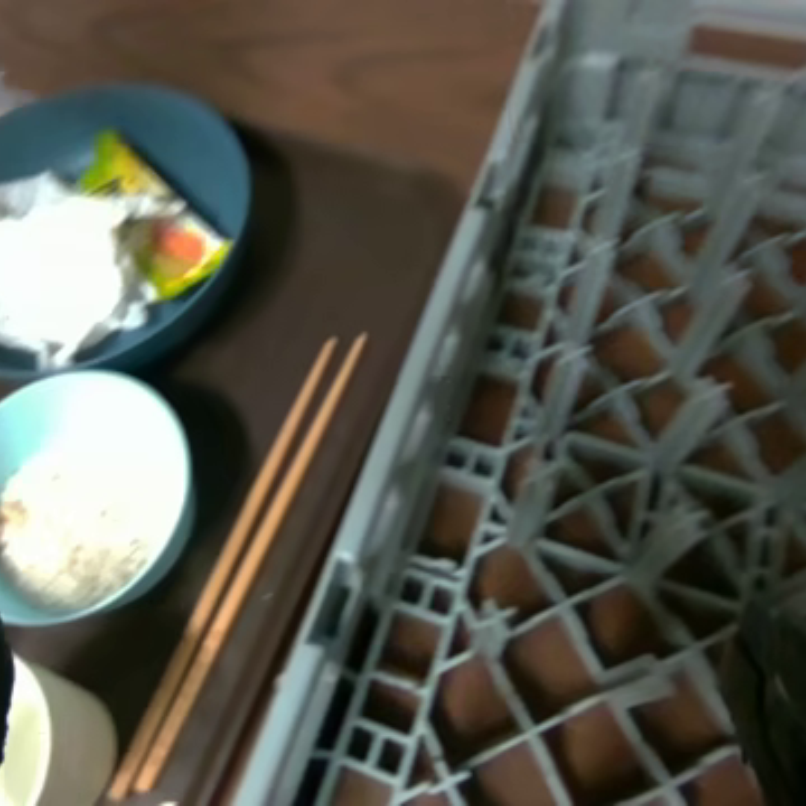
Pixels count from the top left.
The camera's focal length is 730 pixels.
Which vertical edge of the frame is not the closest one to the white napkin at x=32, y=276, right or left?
Right

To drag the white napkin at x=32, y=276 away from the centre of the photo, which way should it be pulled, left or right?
Left

